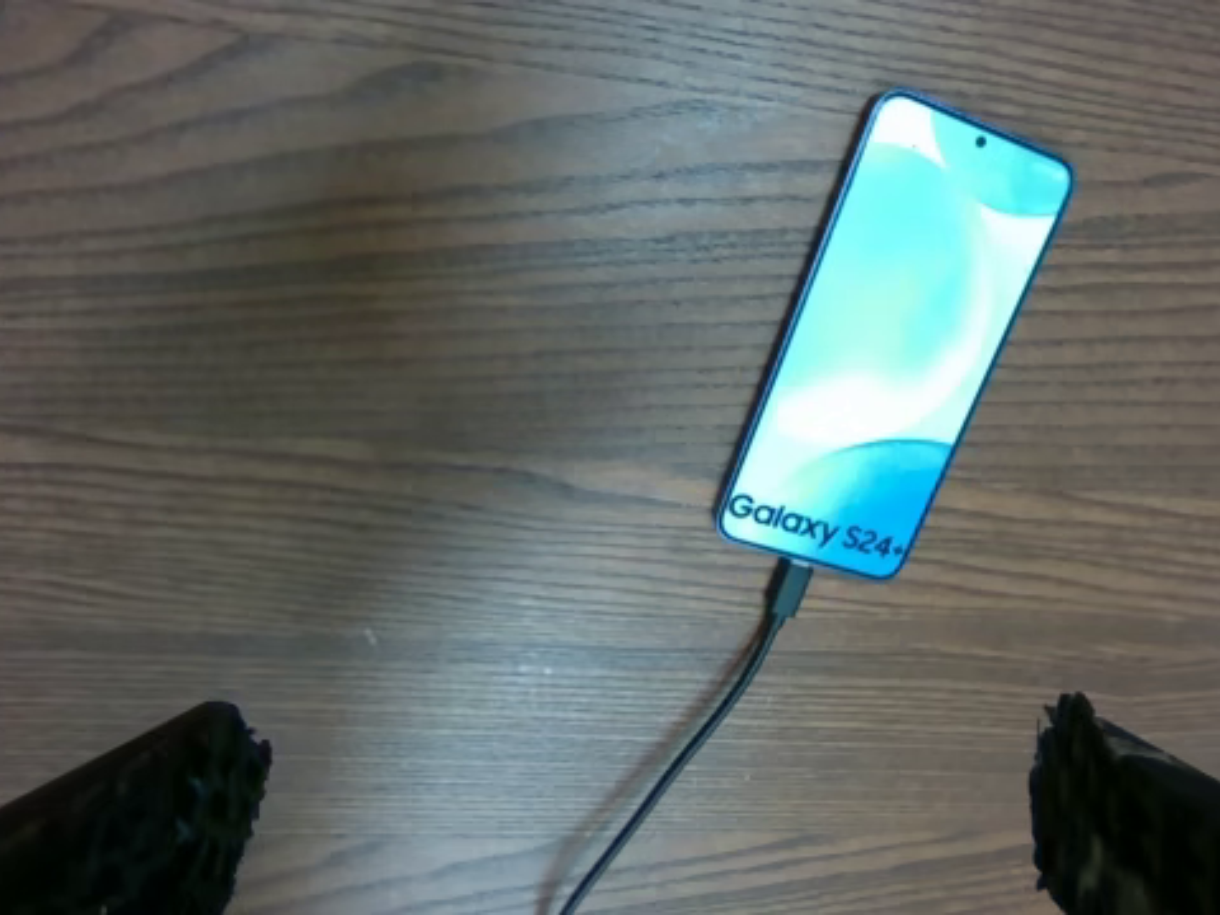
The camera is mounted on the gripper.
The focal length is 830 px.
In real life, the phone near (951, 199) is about 6.3 inches long.
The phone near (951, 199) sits 10.8 inches from the camera.
